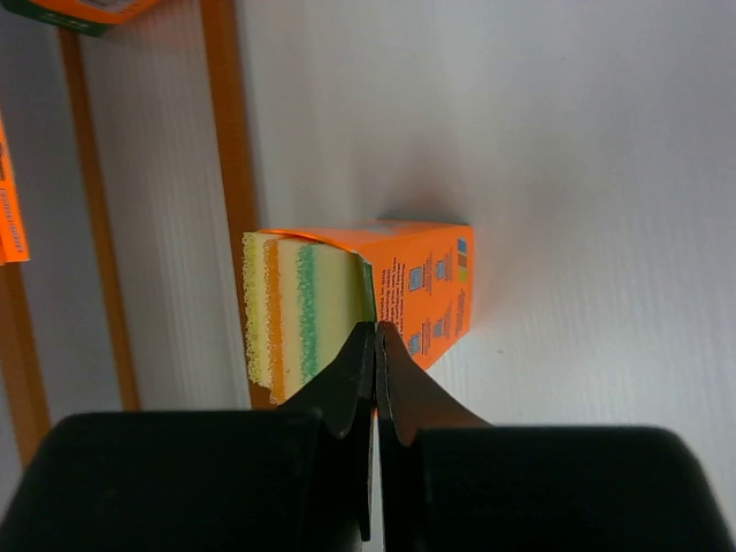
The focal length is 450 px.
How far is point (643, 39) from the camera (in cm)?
21.7
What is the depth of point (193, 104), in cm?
33.1
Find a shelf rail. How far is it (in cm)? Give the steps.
Location: (232, 138)
Opposite edges: (221, 166), (252, 162)
Span in the image = sqrt((252 - 221)^2 + (166 - 162)^2) = 31 px
True span ≈ 2.2 cm
Distance from the camera = focal length * true span / span in the image = 450 * 2.2 / 31 = 31.9 cm
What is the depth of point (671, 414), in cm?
23.8
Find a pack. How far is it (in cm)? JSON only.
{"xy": [426, 288], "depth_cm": 20.1}
